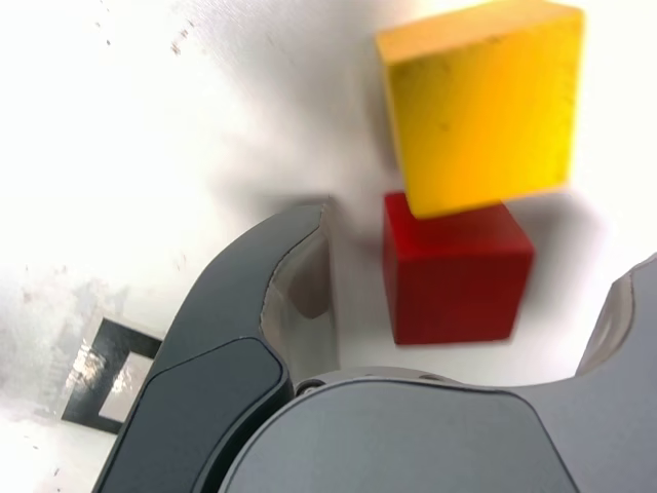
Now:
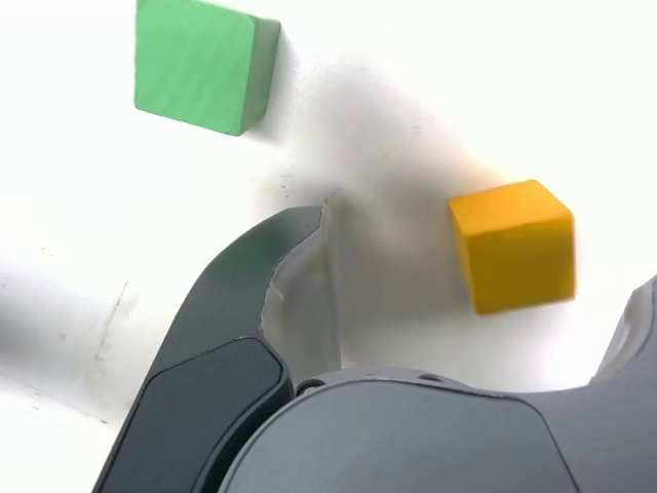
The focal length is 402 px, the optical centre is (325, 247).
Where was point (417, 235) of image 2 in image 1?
[329, 106]
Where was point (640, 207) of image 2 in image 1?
out of view
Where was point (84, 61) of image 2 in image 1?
out of view
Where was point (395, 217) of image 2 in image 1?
[291, 74]
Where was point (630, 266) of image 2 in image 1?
[647, 143]
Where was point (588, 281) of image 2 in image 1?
[584, 171]
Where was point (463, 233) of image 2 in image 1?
[382, 66]
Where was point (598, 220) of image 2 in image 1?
[609, 66]
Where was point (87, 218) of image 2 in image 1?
out of view
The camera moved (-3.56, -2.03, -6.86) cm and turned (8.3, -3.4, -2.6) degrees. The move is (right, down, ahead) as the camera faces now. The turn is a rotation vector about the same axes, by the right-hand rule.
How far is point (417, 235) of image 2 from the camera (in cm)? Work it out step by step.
In image 1: (329, 106)
Lens distortion: small
Corrected for the turn = (329, 106) rotated by (-8.3, 3.4, 2.6) degrees = (357, 169)
Shift in y = 169 - 235 = -66 px
Pixels from centre = 169 - 247 = -78 px
Depth = (focal length * move down - pixels from centre * move ahead) / shift = (402 * (-2.03) - (-78) * (-6.86)) / (-66) = (-816.06 - 535.08) / (-66) = -1351.14 / (-66) = 20.5 cm
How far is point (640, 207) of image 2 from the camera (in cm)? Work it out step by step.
In image 1: out of view, so can't triangulate
Depth by eye ≈ 18.6 cm
